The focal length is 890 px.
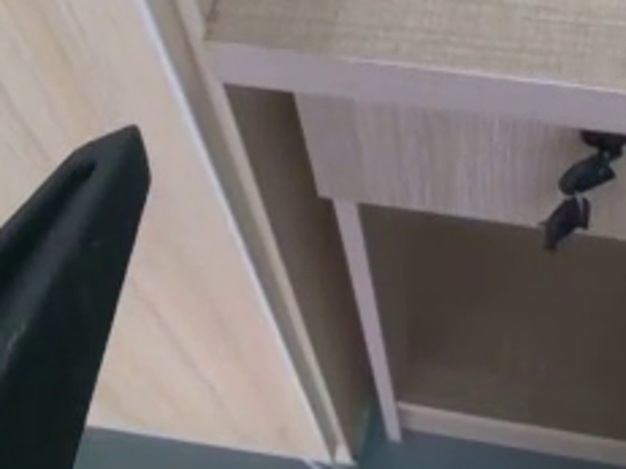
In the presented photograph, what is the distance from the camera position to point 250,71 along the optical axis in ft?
1.26

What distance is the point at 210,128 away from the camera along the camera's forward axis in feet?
1.39

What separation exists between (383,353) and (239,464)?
0.33 metres

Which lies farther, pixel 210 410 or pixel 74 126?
pixel 210 410

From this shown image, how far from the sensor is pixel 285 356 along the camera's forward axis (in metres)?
0.65

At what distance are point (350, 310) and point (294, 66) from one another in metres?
0.40

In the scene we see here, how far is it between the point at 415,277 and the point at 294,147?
453 millimetres

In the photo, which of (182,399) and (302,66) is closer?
(302,66)

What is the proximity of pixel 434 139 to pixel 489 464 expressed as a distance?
62.9 cm

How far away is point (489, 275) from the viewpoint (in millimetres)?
931

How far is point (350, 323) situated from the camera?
0.76 m

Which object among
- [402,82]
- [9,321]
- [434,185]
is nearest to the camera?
[9,321]

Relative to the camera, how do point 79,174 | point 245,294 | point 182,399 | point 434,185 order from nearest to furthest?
point 79,174, point 434,185, point 245,294, point 182,399

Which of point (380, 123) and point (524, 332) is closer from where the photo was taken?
point (380, 123)

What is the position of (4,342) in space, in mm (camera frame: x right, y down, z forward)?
(-30, 11, 93)

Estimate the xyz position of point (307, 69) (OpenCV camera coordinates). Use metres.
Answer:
(-0.002, -0.068, 0.374)

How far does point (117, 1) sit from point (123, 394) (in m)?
0.55

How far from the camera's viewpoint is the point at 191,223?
500mm

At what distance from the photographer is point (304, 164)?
53.1 cm

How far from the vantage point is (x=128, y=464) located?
1019 millimetres

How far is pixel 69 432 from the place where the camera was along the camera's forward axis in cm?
10.5

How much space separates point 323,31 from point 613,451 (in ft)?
2.14

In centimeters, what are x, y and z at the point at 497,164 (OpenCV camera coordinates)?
(8.7, -3.3, 42.7)
